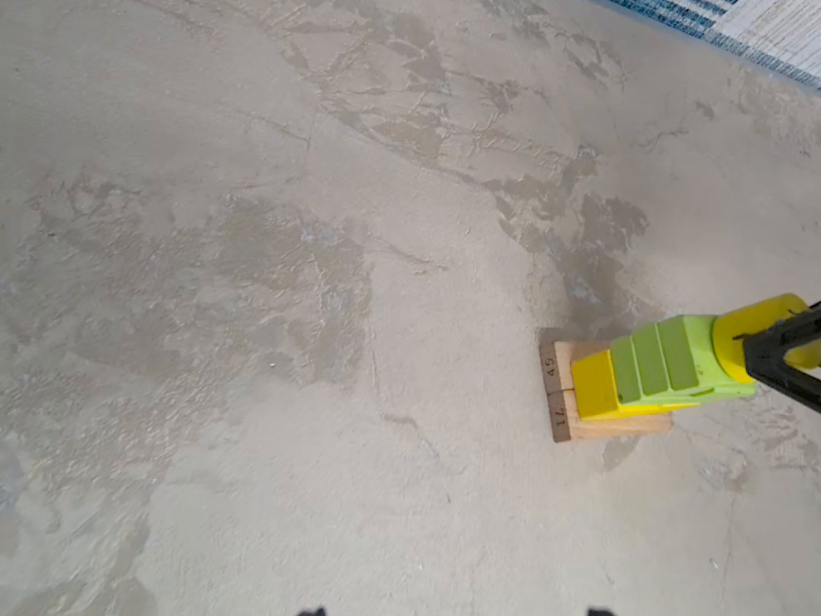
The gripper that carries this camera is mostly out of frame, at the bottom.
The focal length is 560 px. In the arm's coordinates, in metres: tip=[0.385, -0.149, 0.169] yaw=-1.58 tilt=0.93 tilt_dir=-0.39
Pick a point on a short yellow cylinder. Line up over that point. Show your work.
Short yellow cylinder: pixel (759, 321)
Going straight down, the gripper lands at: (276, 544)
Error right in the image ≈ 0.171 m
Error up in the image ≈ 0.080 m
Image right, in the arm's axes = (cos(yaw), sin(yaw)) = (cos(-1.58), sin(-1.58)) = (-0.009, -1.000)
Image up, in the arm's axes = (-sin(yaw), cos(yaw)) = (1.000, -0.009)
Move = error right * image right + error up * image up = 0.171 * (-0.009, -1.000) + 0.080 * (1.000, -0.009) = (0.078, -0.172) m
Target = tip + move = (0.385, -0.149) + (0.078, -0.172) = (0.463, -0.321) m
Length of the move = sqrt(0.078^2 + (-0.172)^2) = 0.189 m
Lined up before the move (within 0.02 m)? 0.189 >= 0.02, so no
